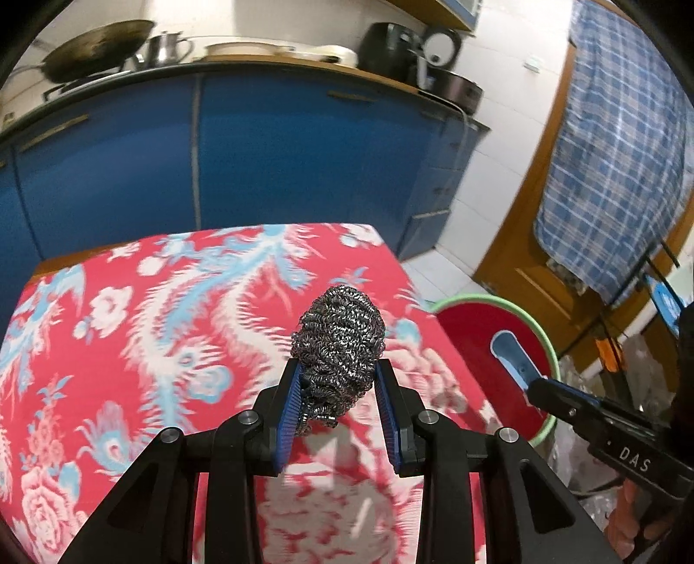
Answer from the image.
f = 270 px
| red flowered tablecloth position in the image | column 130, row 347 |
| camera-to-point column 397, row 214 distance | 102.6 cm. |
| pixel of the grey steel-wool scourer | column 341, row 336 |
| can see the red basin | Yes. |
